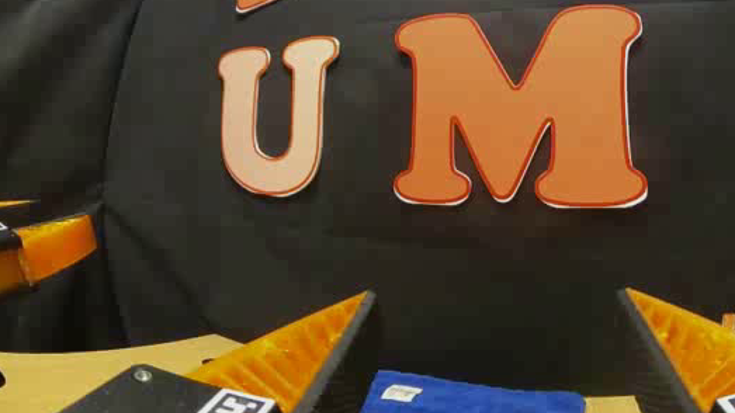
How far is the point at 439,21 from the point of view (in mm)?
610

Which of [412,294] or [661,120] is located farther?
[412,294]

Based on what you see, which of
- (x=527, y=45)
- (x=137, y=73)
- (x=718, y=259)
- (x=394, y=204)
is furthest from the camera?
(x=137, y=73)

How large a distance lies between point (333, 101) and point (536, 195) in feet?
1.171

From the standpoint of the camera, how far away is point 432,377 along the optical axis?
2.236 ft

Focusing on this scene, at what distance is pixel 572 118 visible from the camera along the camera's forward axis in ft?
1.710

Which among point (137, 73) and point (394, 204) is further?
point (137, 73)

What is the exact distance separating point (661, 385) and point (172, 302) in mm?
1019

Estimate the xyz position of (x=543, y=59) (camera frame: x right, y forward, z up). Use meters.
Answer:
(0.227, 0.534, 0.216)

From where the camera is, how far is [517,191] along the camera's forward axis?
1.876ft

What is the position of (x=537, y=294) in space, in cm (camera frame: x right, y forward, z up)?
(21.8, 57.8, -14.3)

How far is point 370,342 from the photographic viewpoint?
0.475 ft

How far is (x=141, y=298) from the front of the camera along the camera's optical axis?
1.003m

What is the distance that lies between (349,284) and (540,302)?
293 mm

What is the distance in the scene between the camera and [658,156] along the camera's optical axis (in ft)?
1.551

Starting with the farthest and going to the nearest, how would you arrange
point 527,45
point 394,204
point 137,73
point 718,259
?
point 137,73 → point 394,204 → point 527,45 → point 718,259

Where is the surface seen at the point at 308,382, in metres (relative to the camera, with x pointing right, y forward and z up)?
(-0.018, 0.107, -0.051)

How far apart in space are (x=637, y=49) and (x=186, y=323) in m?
1.031

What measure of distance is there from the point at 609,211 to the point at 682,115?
168mm

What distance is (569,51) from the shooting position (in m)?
0.515

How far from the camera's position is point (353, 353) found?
12.7 cm

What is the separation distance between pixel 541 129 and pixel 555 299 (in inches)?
10.32
